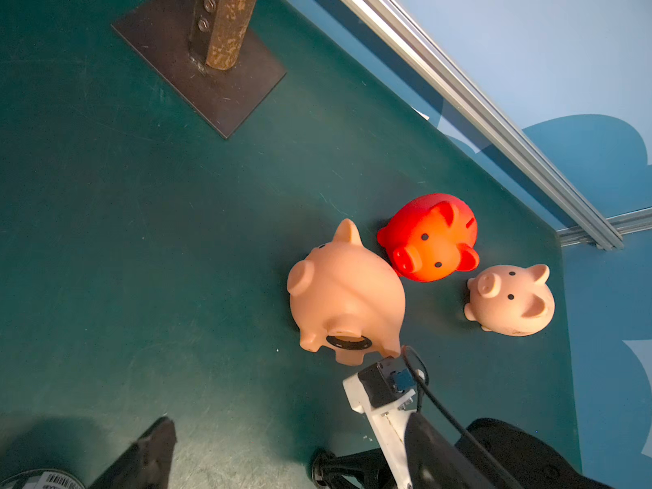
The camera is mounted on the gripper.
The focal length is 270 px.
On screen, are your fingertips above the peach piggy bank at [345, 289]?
No.

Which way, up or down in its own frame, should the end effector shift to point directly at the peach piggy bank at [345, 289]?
It's down.

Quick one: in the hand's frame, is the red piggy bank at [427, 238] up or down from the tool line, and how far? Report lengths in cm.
Move the gripper 4.1 cm down.

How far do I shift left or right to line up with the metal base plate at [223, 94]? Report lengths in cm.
Something like 7.4 cm to the left.

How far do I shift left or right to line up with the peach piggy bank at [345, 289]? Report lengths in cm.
Something like 5.0 cm to the right.

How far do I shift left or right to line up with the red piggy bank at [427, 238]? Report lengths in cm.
Something like 16.5 cm to the right.

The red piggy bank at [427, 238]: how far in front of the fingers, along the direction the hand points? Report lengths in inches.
Around 9.3 in to go.

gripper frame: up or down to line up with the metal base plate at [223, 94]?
The gripper should go up.

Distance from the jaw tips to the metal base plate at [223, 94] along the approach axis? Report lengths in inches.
About 11.5 in along the axis.

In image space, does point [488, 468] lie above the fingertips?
No.

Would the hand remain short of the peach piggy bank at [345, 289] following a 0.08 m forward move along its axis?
Yes.

